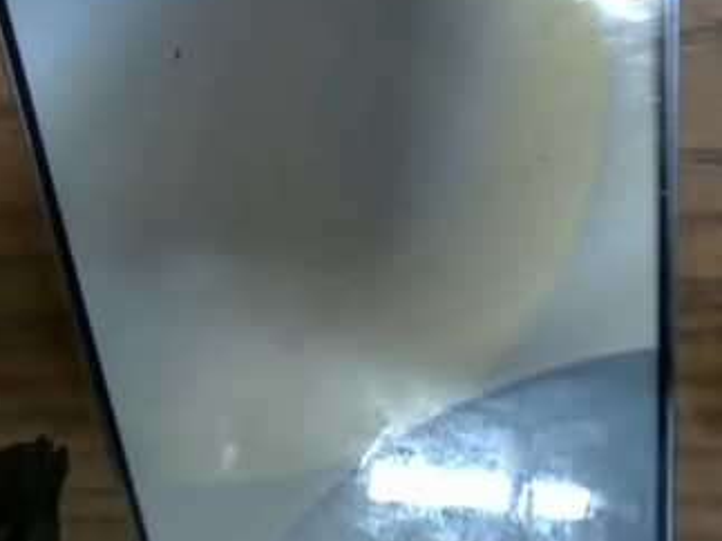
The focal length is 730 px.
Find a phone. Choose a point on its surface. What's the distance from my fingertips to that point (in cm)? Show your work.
Where the fingertips would meet: at (405, 487), depth ≈ 9.5 cm
Phone: at (334, 16), depth ≈ 8.3 cm
Ahead = object depth − fingertip depth = 8.3 − 9.5 = -1.2 cm
Right of the fingertips ≈ -0.8 cm
Down from the fingertips ≈ -5.8 cm
Straight-line distance = √(ahead² + right² + down²) = √((-1.2)² + (-0.8)² + (-5.8)²) = 6.0 cm
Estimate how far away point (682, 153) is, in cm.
9.3
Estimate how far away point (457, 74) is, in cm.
8.4
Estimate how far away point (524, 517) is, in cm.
9.8
